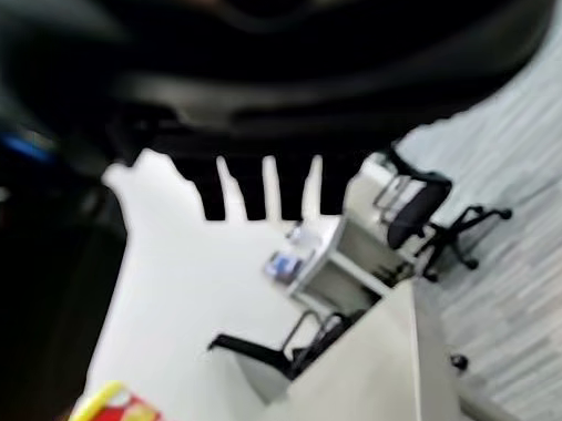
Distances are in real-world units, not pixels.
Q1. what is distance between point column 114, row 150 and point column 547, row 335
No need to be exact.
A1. around 145cm

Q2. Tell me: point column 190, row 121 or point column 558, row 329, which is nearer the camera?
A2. point column 190, row 121

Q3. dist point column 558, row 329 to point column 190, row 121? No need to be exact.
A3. around 143cm

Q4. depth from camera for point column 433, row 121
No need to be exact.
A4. around 6cm

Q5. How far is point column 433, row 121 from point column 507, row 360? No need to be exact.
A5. around 146cm

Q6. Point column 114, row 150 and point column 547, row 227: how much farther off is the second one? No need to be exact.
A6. around 124cm

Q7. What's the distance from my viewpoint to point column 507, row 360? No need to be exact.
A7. around 116cm

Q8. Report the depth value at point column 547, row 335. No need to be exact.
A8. around 109cm

